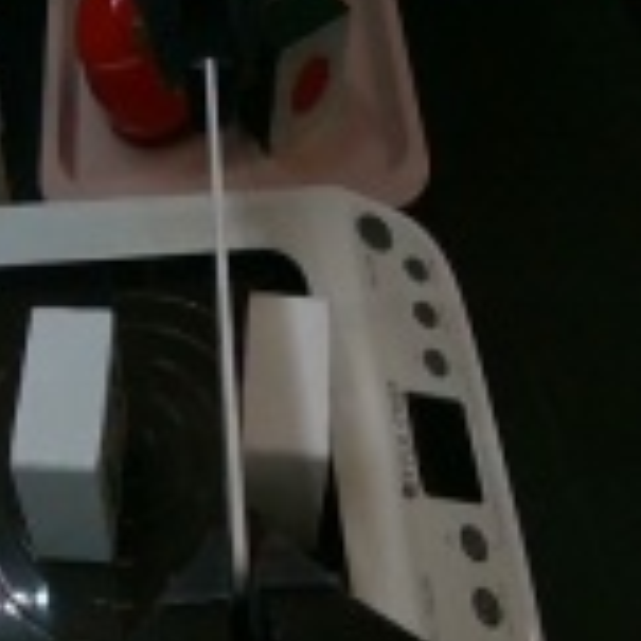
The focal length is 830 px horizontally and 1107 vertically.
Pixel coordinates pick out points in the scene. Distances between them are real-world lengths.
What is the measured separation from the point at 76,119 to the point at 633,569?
21.9 centimetres

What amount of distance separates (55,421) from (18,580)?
0.128 feet

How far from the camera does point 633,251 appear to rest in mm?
308

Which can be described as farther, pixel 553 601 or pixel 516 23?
pixel 516 23

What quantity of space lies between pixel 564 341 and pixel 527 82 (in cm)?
9.6

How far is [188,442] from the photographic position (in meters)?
0.218

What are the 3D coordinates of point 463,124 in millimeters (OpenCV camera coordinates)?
(53, -55, 331)

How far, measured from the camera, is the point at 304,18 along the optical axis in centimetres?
28.4

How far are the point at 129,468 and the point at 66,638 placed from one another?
37mm

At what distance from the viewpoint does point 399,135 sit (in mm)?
310

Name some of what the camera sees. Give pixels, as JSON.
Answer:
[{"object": "cleaver", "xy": [230, 341]}]

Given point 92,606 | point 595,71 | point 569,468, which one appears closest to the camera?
point 92,606

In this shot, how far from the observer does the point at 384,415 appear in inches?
8.90

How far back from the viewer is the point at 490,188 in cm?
31.6

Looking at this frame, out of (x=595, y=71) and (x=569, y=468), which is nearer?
(x=569, y=468)

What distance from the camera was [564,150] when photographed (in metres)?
0.329

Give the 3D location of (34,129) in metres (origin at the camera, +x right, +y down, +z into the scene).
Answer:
(-0.107, -0.054, 0.307)

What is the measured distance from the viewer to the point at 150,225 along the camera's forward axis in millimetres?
245
